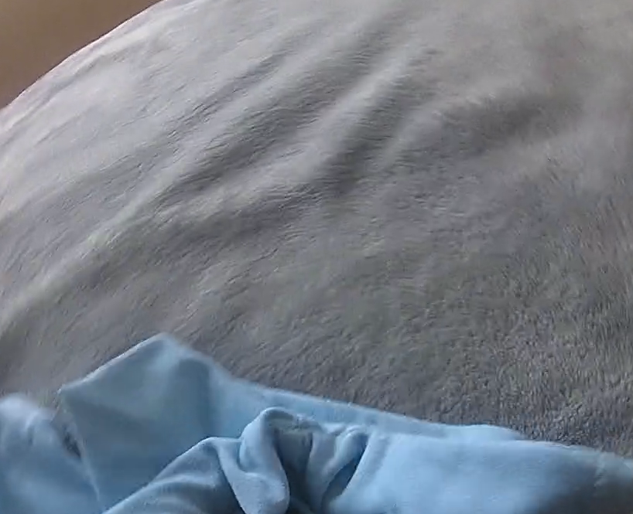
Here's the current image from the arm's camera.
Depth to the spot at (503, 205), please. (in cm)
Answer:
18.7
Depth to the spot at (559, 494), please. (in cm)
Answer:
9.2
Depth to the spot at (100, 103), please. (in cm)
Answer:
37.2
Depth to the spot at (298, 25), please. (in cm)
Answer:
33.1
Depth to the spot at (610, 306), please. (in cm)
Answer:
14.9
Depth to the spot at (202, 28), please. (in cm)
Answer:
39.0
